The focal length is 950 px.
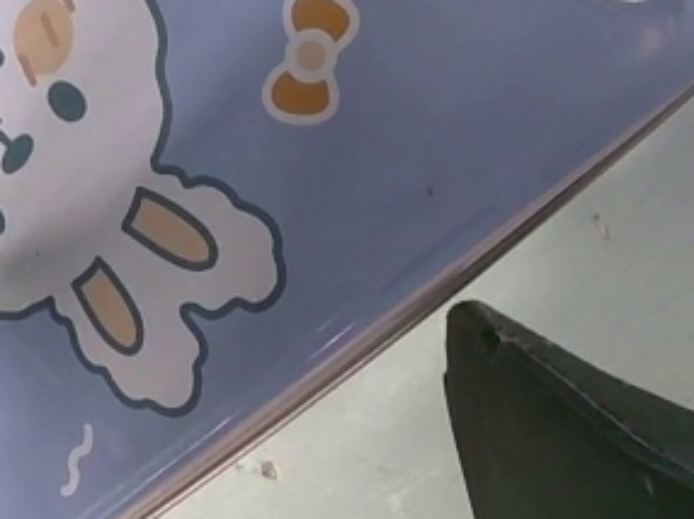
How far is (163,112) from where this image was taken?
0.453ft

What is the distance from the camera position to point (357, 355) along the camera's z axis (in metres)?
0.139

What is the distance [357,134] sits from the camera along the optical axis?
0.131m

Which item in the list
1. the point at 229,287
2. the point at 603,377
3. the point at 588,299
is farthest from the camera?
the point at 588,299

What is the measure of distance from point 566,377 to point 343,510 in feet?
0.321

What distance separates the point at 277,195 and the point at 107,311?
0.034 meters

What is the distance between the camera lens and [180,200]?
140 mm

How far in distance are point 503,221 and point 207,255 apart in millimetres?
43

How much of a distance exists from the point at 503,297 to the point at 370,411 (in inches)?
1.40

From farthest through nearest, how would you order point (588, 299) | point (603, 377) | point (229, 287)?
point (588, 299), point (229, 287), point (603, 377)

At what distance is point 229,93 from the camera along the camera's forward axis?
135 millimetres

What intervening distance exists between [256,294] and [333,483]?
0.075 m

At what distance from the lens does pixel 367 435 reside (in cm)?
19.6

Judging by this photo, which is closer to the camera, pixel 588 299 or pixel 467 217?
pixel 467 217

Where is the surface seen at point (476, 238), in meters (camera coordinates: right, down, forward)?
(0.017, -0.003, 0.129)

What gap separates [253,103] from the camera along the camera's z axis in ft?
0.441

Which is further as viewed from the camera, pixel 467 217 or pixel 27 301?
pixel 27 301

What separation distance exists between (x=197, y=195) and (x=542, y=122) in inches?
1.94

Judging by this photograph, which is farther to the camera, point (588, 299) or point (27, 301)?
point (588, 299)

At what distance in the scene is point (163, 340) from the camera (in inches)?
5.68

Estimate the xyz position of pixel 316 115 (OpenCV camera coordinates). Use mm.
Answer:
(-4, -20, 132)

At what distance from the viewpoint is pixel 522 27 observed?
12.3 cm

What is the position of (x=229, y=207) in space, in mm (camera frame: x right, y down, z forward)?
(-17, -8, 138)
